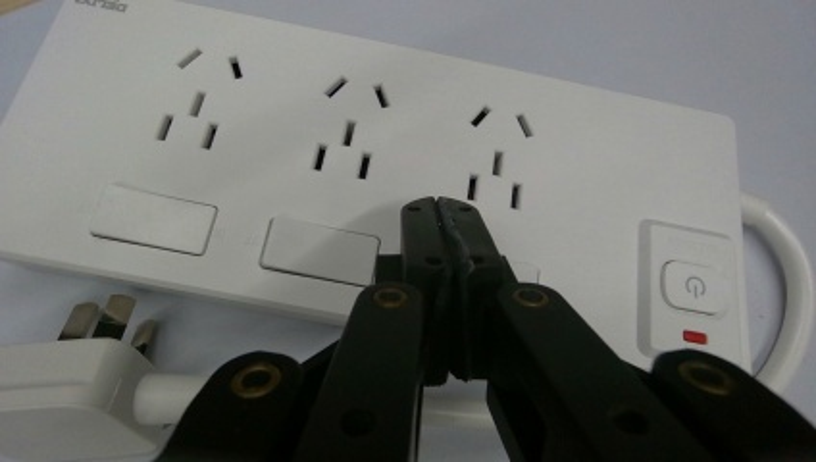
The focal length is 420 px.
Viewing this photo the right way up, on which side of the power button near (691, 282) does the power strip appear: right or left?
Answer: Left.
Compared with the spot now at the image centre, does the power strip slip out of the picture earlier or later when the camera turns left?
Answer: Later.
